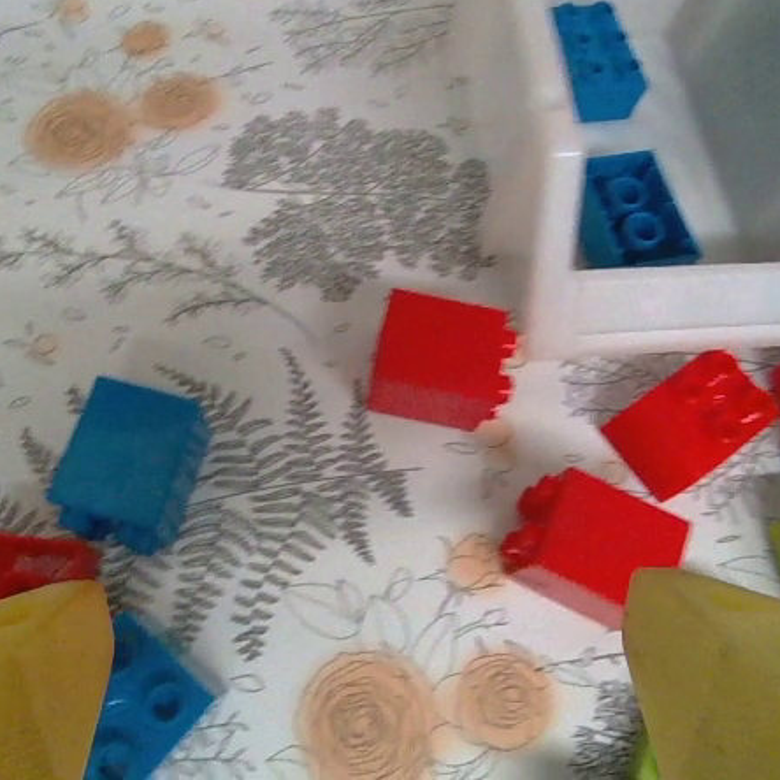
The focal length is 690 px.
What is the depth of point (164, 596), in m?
0.206
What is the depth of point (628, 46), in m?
0.282
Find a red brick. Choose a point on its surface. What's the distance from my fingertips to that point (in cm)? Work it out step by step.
Where the fingertips would meet: pixel (366, 609), depth: about 9.4 cm
Red brick: pixel (440, 361), depth: about 21.0 cm
Forward = object depth - fingertip depth = 21.0 - 9.4 = 11.6 cm
Right of the fingertips: about 2.5 cm
Down from the fingertips: about -3.4 cm
Total distance = sqrt(forward^2 + right^2 + down^2) = sqrt(11.6^2 + 2.5^2 + (-3.4)^2) = 12.3 cm
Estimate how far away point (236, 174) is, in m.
0.269
